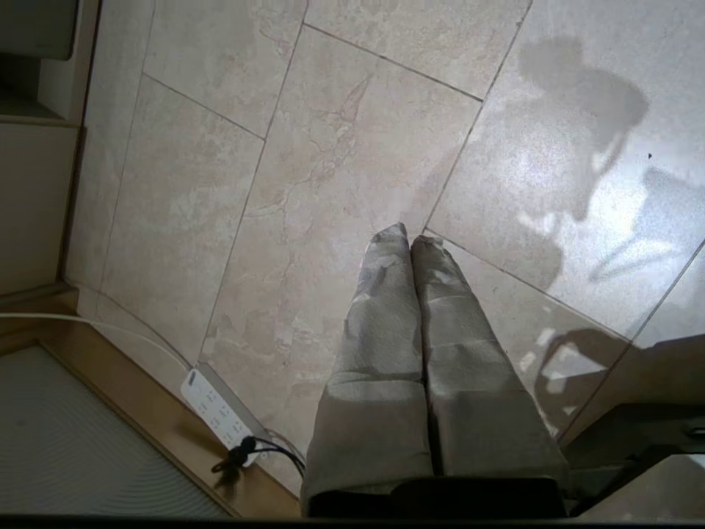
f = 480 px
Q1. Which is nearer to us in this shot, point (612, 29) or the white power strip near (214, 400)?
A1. point (612, 29)

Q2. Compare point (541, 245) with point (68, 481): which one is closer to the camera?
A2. point (541, 245)

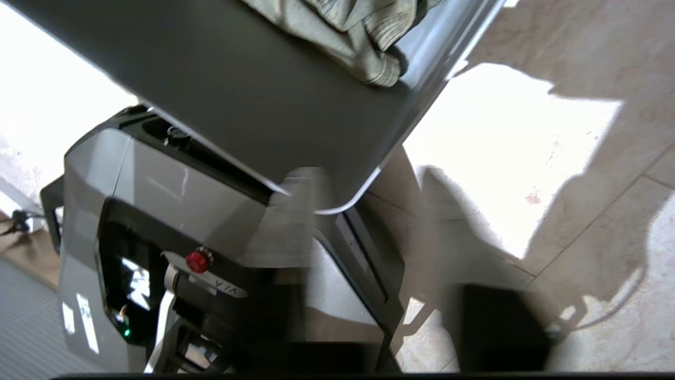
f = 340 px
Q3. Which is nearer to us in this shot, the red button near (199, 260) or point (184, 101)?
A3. point (184, 101)

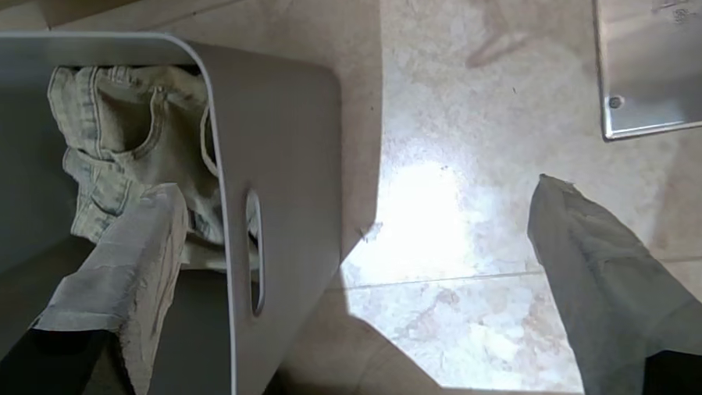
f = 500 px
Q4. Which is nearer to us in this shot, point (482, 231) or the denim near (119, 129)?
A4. the denim near (119, 129)

